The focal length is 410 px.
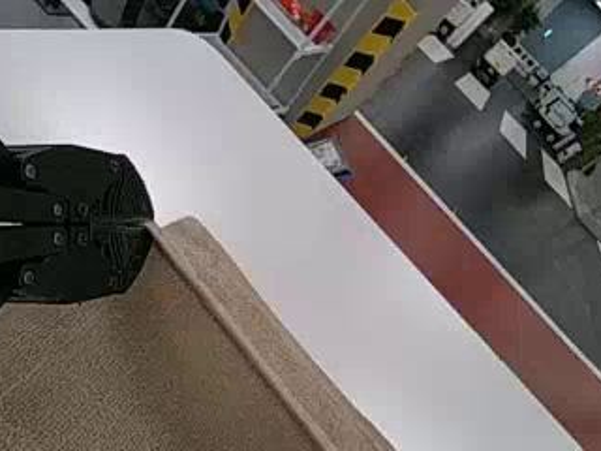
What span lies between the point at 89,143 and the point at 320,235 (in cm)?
20.1

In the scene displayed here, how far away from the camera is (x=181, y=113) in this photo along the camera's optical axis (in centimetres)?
35.2

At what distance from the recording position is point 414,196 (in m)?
2.696

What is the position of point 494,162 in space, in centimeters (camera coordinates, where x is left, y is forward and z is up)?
(-220.3, 465.7, 71.6)

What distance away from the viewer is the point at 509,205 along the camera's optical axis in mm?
3962

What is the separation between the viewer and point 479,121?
17.935ft

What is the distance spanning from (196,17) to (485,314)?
7.581 ft

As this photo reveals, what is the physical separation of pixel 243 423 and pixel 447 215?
2.849 metres

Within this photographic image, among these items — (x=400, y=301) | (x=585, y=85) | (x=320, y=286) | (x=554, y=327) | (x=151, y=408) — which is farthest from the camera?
(x=585, y=85)

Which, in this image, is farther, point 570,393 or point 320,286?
point 570,393

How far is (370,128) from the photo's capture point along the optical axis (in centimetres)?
289.7

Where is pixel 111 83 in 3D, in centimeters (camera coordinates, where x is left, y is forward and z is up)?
(15.2, 32.0, 11.4)

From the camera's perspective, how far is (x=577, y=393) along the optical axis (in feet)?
8.142

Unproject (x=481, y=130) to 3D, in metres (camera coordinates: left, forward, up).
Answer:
(-2.302, 5.214, 1.209)

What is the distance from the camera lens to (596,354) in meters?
3.049

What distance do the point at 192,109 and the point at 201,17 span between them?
7.044ft

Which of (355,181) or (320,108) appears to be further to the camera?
(355,181)

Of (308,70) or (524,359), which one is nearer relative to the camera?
(308,70)

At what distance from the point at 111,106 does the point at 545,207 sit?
17.968ft

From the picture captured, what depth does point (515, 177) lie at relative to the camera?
4795 millimetres

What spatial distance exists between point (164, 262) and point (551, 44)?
35.181ft

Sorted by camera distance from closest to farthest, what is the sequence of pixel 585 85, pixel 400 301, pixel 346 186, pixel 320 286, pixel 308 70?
pixel 320 286 < pixel 400 301 < pixel 308 70 < pixel 346 186 < pixel 585 85

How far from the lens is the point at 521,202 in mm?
4311
